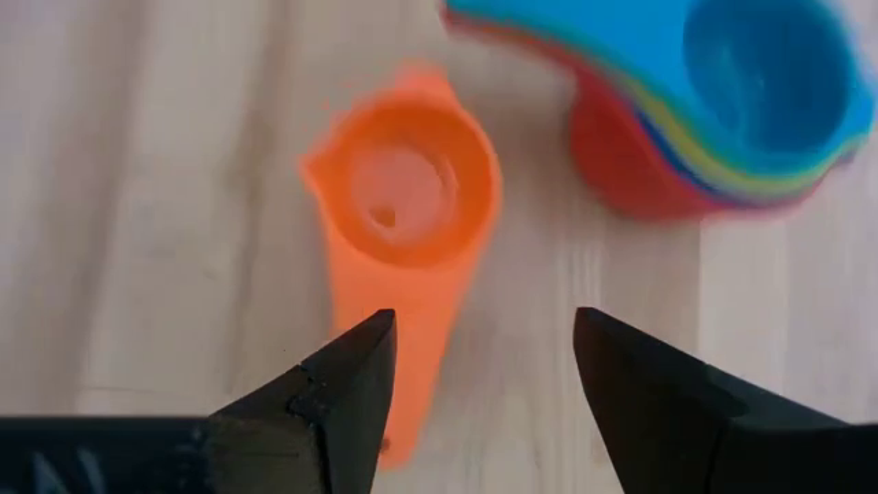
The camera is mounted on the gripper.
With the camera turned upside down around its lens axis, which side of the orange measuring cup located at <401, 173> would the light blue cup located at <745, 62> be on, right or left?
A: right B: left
B
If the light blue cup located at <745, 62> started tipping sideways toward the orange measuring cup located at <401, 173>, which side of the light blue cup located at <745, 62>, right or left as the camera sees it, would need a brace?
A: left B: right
A
